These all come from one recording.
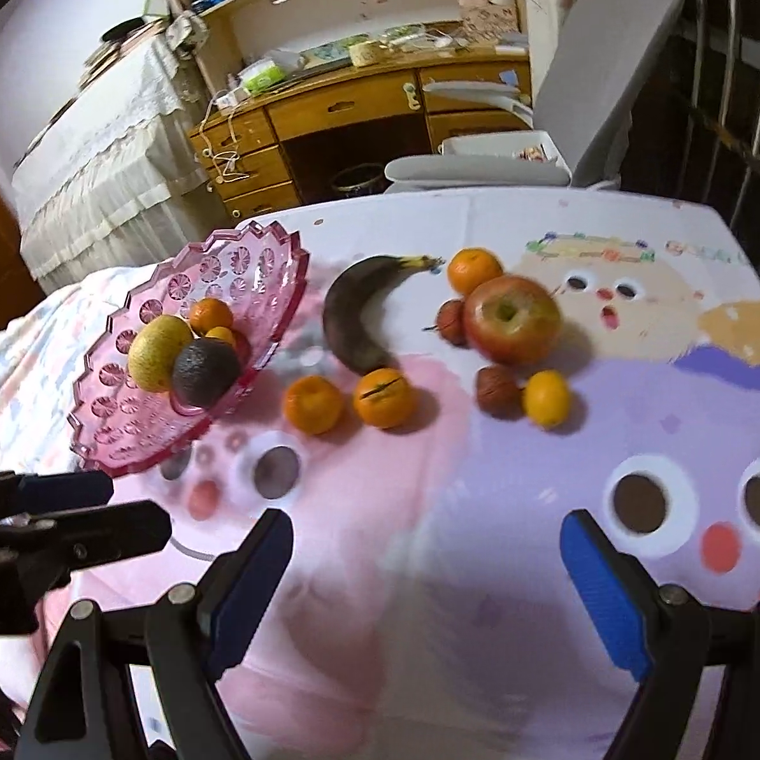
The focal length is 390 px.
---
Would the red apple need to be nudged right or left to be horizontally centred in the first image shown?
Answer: left
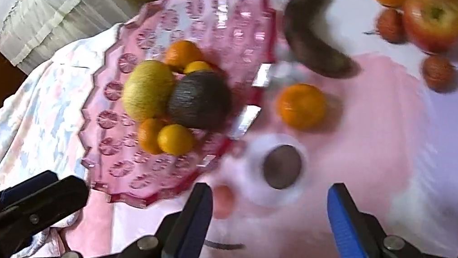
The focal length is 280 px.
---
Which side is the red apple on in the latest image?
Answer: right
